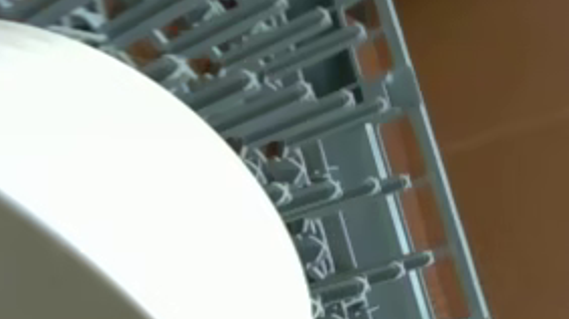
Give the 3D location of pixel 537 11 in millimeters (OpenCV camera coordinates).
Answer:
(250, -146, 647)

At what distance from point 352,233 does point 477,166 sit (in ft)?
0.828

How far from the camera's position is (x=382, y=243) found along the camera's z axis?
0.470 meters

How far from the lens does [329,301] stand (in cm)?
45.1

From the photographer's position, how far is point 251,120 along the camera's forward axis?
0.431 metres

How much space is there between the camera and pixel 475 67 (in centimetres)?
67.7

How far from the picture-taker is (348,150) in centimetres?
47.6

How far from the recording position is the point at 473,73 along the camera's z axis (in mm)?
678

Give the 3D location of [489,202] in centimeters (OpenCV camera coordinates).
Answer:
(21.1, 4.5, 66.7)

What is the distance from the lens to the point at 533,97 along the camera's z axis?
648mm

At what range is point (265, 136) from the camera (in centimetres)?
44.2

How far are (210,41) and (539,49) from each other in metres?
0.383

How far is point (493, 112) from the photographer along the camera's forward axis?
0.667 meters

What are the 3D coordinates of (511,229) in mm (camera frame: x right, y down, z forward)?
(230, 71, 656)
